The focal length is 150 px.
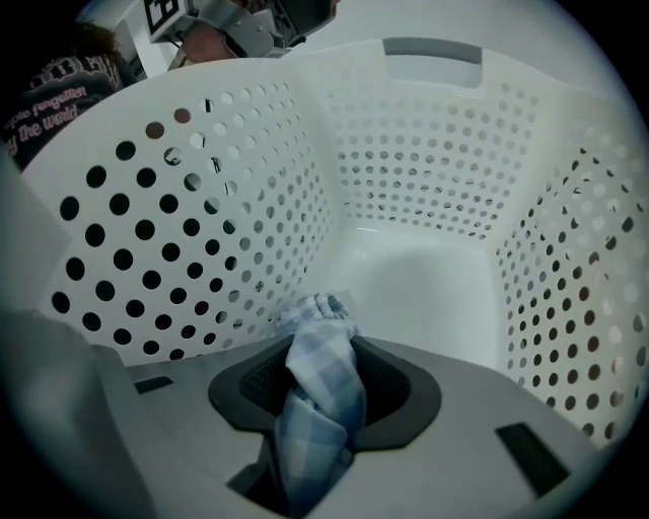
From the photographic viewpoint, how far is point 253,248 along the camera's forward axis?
100 mm

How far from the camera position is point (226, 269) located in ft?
0.275

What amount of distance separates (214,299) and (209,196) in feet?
0.192

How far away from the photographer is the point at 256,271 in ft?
0.347

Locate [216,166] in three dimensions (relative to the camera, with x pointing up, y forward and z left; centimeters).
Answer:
(4.9, 6.3, 5.8)

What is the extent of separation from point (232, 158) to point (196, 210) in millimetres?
36

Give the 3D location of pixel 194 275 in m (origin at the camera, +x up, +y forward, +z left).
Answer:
(-0.008, 0.067, 0.070)

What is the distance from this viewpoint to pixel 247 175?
0.268ft

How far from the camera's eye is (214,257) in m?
0.075

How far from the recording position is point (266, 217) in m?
0.104

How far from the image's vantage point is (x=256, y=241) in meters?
0.101

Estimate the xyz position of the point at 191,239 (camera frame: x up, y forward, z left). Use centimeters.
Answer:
(1.0, 6.1, 6.6)

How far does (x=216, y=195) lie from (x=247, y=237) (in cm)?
3.3

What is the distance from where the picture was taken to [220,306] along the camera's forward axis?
8.3 centimetres

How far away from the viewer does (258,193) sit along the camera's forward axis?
0.092 meters

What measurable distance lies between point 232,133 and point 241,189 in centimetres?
3.3
